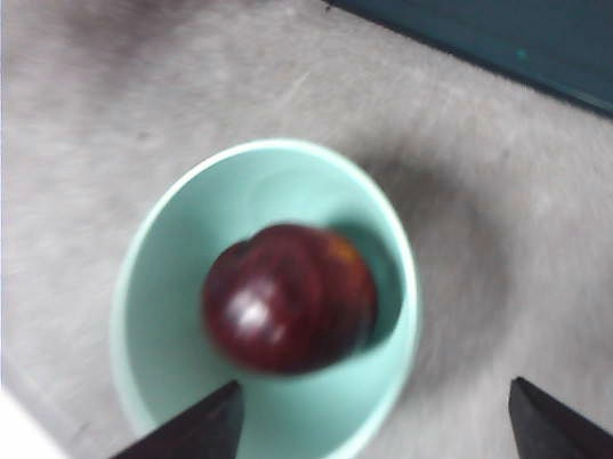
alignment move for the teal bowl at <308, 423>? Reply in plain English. 0.026 m left and 0.051 m down in the gripper frame.
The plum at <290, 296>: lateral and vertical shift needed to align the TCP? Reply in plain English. I'd say 0.028 m left and 0.004 m up.
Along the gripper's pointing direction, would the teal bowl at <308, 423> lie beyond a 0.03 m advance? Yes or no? Yes.
